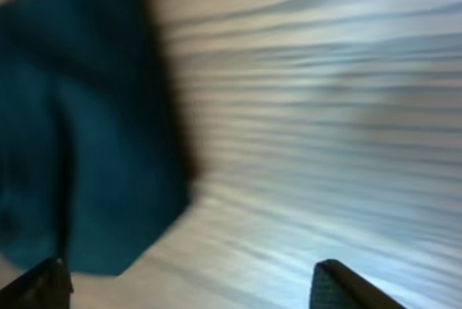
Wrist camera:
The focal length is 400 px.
To center on the black fabric at pixel 48,102, the arm must translate left.
The fingertips would draw even with the black fabric at pixel 48,102 after a forward move of 15.7 cm.
